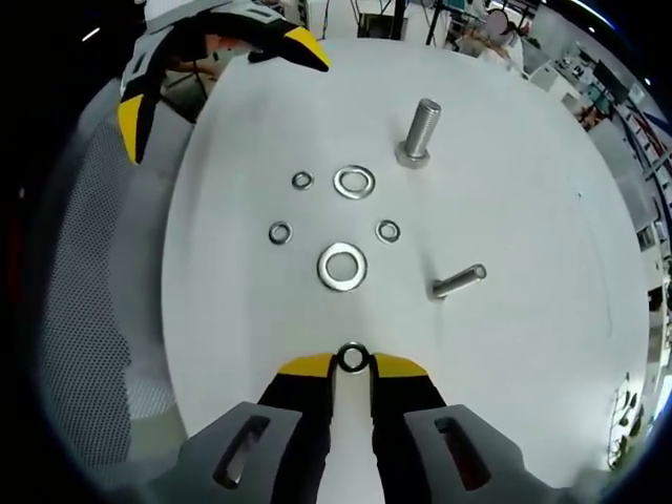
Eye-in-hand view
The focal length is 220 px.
sensor-to-point at (277, 276) distance: 158mm
measured depth of the point at (427, 176): 188mm
range to the point at (161, 308): 152mm
the point at (423, 87)/the point at (233, 308) closer to camera: The point at (233, 308)
the point at (440, 329) distance from viewpoint: 148mm
